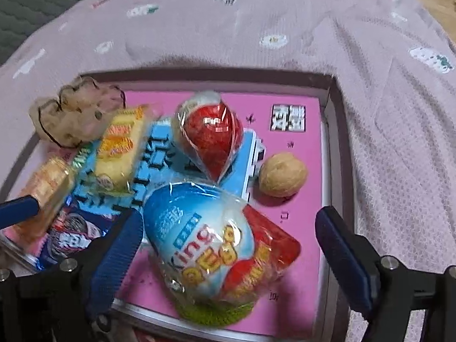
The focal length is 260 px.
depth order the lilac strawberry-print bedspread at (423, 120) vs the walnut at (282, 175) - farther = lilac strawberry-print bedspread
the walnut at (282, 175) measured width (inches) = 1.3
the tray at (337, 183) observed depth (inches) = 7.0
